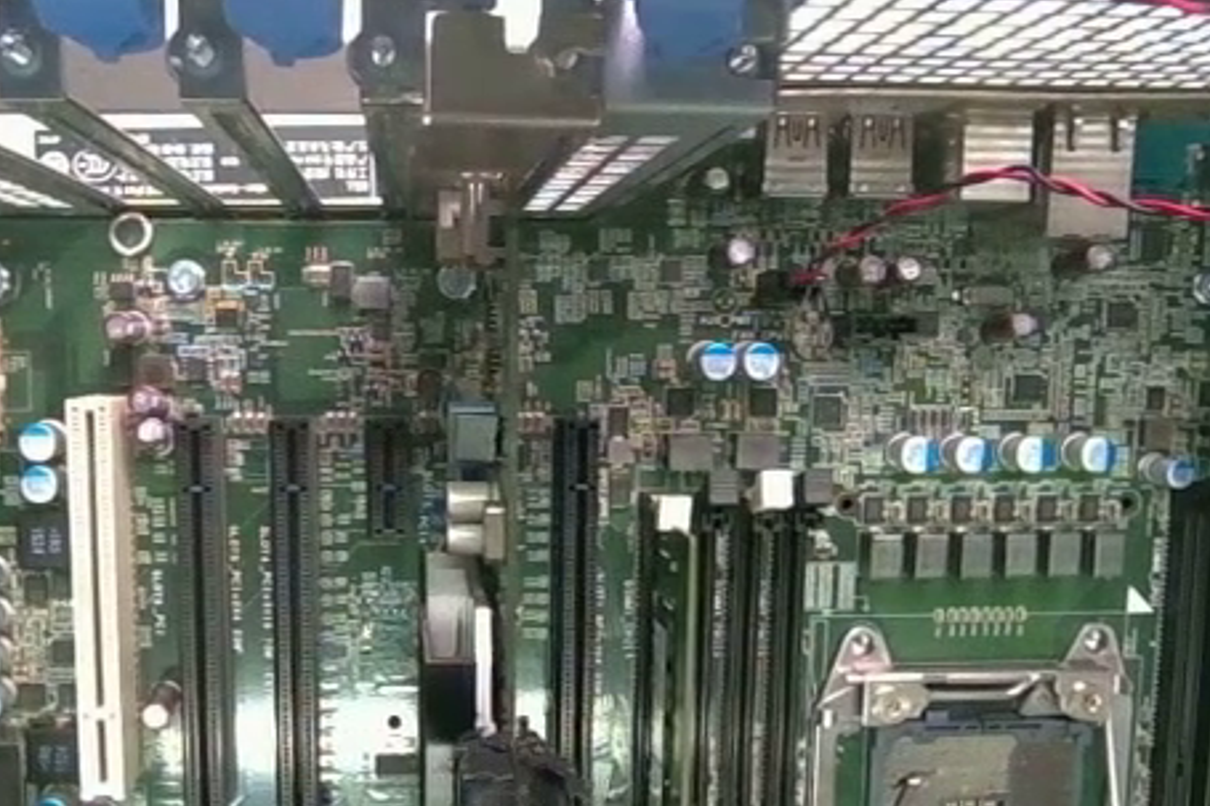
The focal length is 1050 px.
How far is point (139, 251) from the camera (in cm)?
22.3
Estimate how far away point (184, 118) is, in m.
0.13
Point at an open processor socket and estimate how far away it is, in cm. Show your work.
Pixel: (966, 802)
Edge pixels: (809, 802), (1125, 799)
Span in the image = √((1125 - 809)² + (802 - 799)²) = 316 px
Physical span ≈ 7.6 cm
Depth = focal length · physical span / span in the image = 1050 · 7.6 / 316 = 25.3 cm
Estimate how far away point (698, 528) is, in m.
0.23
